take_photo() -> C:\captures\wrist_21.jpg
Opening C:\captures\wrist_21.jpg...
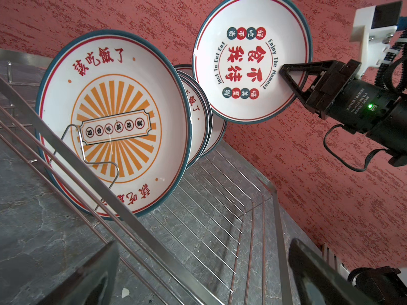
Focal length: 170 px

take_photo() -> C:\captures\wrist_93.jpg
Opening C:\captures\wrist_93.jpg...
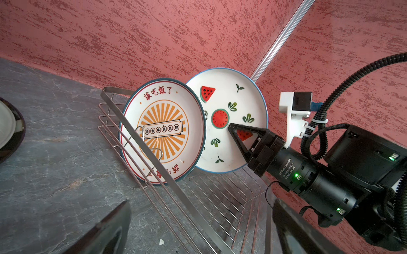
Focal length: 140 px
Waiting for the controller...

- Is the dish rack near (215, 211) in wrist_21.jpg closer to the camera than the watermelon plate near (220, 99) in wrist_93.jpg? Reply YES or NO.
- NO
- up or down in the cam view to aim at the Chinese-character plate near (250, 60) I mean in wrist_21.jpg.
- up
